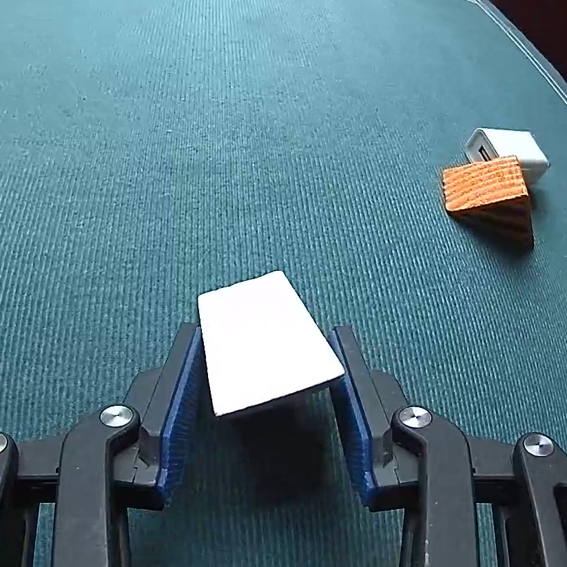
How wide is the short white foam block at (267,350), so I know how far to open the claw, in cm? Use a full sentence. In reality, the short white foam block at (267,350) is 3.0 centimetres wide.
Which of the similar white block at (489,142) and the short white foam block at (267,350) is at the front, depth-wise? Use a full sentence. Out of the similar white block at (489,142) and the short white foam block at (267,350), closest to the camera is the short white foam block.
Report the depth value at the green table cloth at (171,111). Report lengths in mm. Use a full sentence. From where the picture was taken, the green table cloth at (171,111) is about 189 millimetres away.
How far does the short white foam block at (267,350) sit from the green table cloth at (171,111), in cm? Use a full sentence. The distance from the green table cloth at (171,111) to the short white foam block at (267,350) is 12.8 centimetres.
